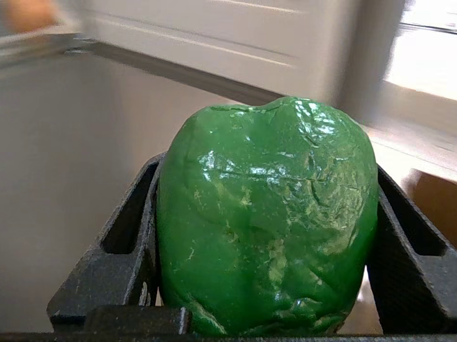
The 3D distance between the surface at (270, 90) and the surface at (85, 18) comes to 30.0 cm.
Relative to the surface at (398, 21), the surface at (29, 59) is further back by 14.3 cm.
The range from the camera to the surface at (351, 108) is 32.7 cm.
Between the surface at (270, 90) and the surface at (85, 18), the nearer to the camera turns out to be the surface at (270, 90).
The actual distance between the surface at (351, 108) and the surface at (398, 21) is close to 9.0 cm.
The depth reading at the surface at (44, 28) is 42.5 cm.
